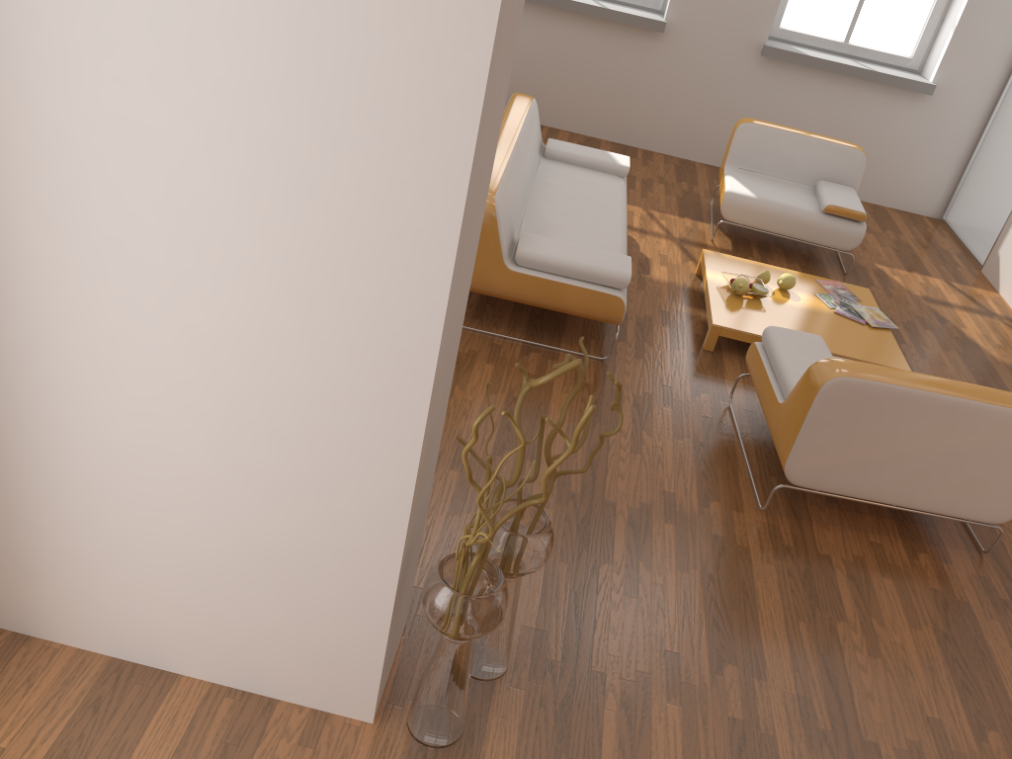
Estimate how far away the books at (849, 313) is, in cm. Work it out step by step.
Edges: (835, 309), (866, 322)
Actual span ≈ 18.5 cm
Span in the image = √((866 − 835)² + (322 − 309)²) = 34 px
Focal length ≈ 880 px
Distance from the camera = focal length × actual span / span in the image = 880 × 18.5 / 34 = 478.8 cm
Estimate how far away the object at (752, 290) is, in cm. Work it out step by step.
Edges: (723, 278), (769, 277)
Actual span ≈ 24.7 cm
Span in the image = √((769 − 723)² + (278 − 277)²) = 46 px
Distance from the camera = focal length × actual span / span in the image = 880 × 24.7 / 46 = 472.5 cm
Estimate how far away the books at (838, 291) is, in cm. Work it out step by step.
Edges: (816, 279), (861, 301)
Actual span ≈ 28.5 cm
Span in the image = √((861 − 816)² + (301 − 279)²) = 50 px
Distance from the camera = focal length × actual span / span in the image = 880 × 28.5 / 50 = 501.6 cm
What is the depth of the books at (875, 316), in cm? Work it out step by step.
Edges: (852, 305), (898, 327)
Actual span ≈ 27.8 cm
Span in the image = √((898 − 852)² + (327 − 305)²) = 51 px
Distance from the camera = focal length × actual span / span in the image = 880 × 27.8 / 51 = 479.7 cm
